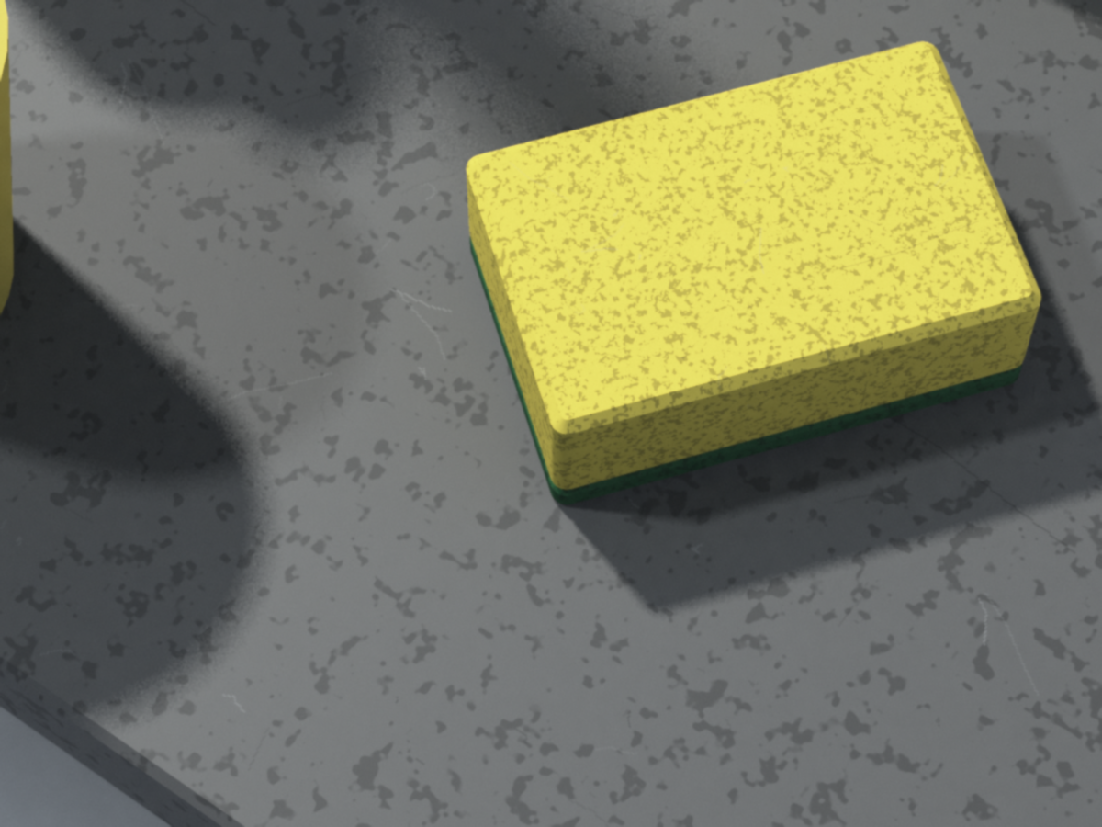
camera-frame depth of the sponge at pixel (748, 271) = 59.1 centimetres
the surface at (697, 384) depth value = 58.0 centimetres
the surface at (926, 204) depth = 59.8 centimetres
